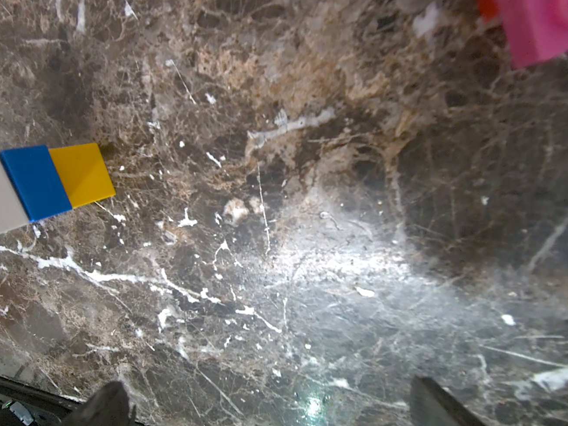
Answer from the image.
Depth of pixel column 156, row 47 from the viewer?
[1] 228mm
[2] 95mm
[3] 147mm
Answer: 3
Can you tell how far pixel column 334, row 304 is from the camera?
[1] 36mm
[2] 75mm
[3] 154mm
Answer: 3
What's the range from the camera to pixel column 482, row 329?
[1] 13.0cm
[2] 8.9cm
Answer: 1
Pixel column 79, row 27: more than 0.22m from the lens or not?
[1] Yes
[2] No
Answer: 2
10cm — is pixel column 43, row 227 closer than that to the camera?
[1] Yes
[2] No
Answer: 2
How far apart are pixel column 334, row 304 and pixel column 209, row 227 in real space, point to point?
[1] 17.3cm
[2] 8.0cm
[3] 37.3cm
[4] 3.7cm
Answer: 2
